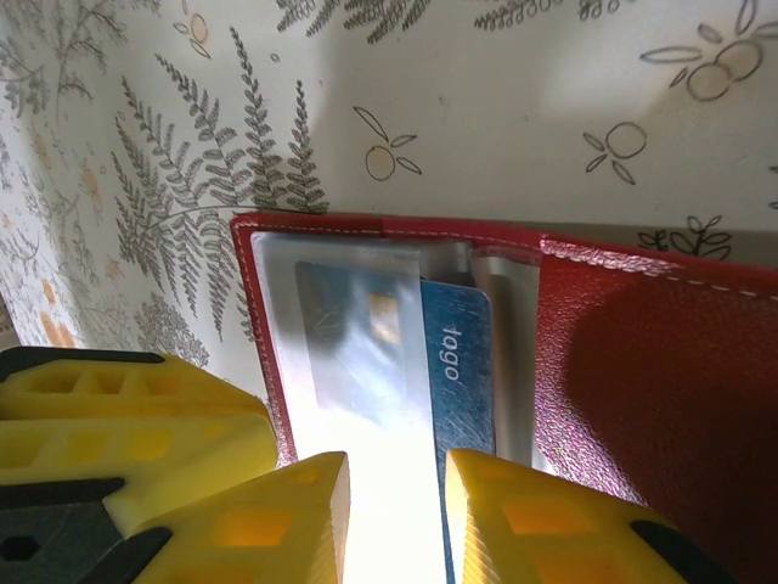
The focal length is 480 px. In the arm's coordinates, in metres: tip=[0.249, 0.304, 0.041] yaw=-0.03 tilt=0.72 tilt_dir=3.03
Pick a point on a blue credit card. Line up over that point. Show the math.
Blue credit card: pixel (457, 313)
Spot straight below the gripper: (453, 425)
Offset right in the image ≈ 0.001 m
Offset up in the image ≈ 0.028 m
Image right, in the arm's axes = (cos(yaw), sin(yaw)) = (cos(-0.03), sin(-0.03)) = (1.000, -0.030)
Image up, in the arm's axes = (-sin(yaw), cos(yaw)) = (0.030, 1.000)
Move = offset right · image right + offset up · image up = 0.001 · (1.000, -0.030) + 0.028 · (0.030, 1.000) = (0.002, 0.028) m
Target = tip + move = (0.249, 0.304) + (0.002, 0.028) = (0.251, 0.332) m
Length of the move = √(0.002² + 0.028²) = 0.028 m
Lined up before the move (within 0.02 m)? 0.028 ≥ 0.02, so no
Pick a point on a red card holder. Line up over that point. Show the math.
Red card holder: pixel (658, 349)
Spot straight below the gripper: (453, 425)
Offset right in the image ≈ 0.036 m
Offset up in the image ≈ 0.031 m
Image right, in the arm's axes = (cos(yaw), sin(yaw)) = (cos(-0.03), sin(-0.03)) = (1.000, -0.030)
Image up, in the arm's axes = (-sin(yaw), cos(yaw)) = (0.030, 1.000)
Move = offset right · image right + offset up · image up = 0.036 · (1.000, -0.030) + 0.031 · (0.030, 1.000) = (0.037, 0.030) m
Target = tip + move = (0.249, 0.304) + (0.037, 0.030) = (0.286, 0.334) m
Length of the move = √(0.037² + 0.030²) = 0.048 m
Lined up before the move (within 0.02 m)? 0.048 ≥ 0.02, so no
